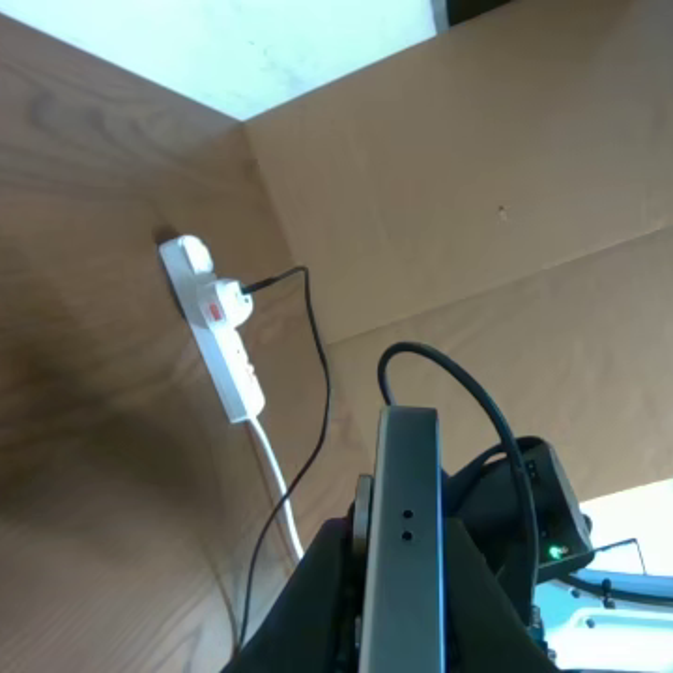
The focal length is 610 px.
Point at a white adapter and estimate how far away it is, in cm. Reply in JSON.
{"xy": [214, 300], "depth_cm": 62.8}
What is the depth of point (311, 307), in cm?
109.0
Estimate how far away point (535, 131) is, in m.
0.976
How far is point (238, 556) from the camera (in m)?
0.595
